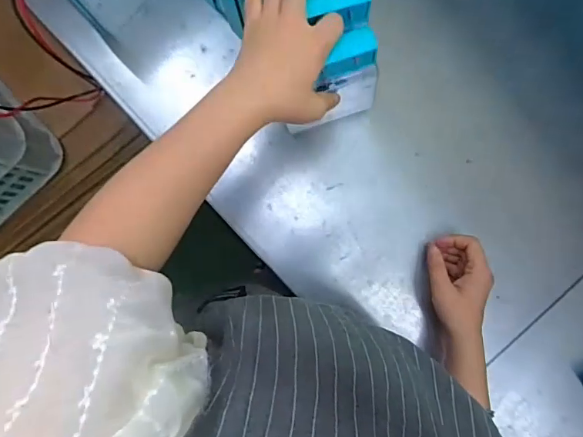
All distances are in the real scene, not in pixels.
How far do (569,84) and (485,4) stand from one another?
0.152m

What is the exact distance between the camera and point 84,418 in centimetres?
16.8

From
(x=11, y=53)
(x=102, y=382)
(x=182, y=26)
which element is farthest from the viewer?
(x=11, y=53)

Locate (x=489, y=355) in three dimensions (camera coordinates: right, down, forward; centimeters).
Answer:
(24.5, 17.0, 50.2)

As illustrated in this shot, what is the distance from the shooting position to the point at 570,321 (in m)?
0.476

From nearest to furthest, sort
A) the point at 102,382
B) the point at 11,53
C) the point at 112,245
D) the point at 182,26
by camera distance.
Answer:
the point at 102,382 → the point at 112,245 → the point at 182,26 → the point at 11,53

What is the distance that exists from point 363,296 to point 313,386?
0.283m

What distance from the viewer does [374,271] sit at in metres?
0.492

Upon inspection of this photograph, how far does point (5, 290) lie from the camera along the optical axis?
255mm

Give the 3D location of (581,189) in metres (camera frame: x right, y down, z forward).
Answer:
(0.361, -0.035, 0.516)

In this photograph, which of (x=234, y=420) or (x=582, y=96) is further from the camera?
(x=582, y=96)

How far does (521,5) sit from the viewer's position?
56.5 cm

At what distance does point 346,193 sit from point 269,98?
0.586 feet

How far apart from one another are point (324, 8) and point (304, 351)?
0.933ft

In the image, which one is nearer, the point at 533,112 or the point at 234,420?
the point at 234,420

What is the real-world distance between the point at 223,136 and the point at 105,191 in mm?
92

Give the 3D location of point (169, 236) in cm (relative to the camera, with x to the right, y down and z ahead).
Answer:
(-9.0, 1.6, 34.5)

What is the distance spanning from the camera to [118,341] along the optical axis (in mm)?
202

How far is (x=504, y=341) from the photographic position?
1.624ft

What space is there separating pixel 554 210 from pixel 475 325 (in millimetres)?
217

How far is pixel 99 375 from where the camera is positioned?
0.183m

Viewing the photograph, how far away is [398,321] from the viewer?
1.597 ft

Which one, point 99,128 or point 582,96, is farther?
point 99,128
